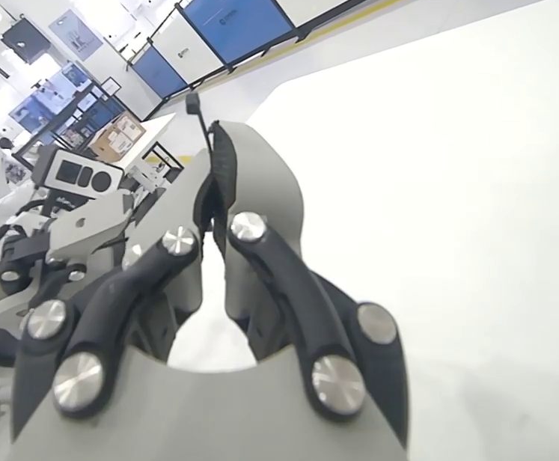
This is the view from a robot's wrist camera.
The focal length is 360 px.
Operator: So how far away from us is pixel (179, 81) in this picture? Give it in m.
Robot: 4.38
Operator: So how far away from us is pixel (406, 106) in this picture? Give it in m.
Robot: 0.41
Operator: So how far away from us is pixel (540, 53) in this picture? Give it in m.
Robot: 0.34
Operator: So how far away from us is pixel (495, 325) in this picture? Give it in m.
Robot: 0.24
Operator: So how far away from us is pixel (262, 93) in this picture? Give it in m.
Robot: 2.61
Operator: So how far away from us is pixel (396, 17) in this picture? Give it in m.
Robot: 1.99
Operator: Kindly provide the distance between pixel (262, 93) and pixel (406, 106). Give it in m.
Robot: 2.42
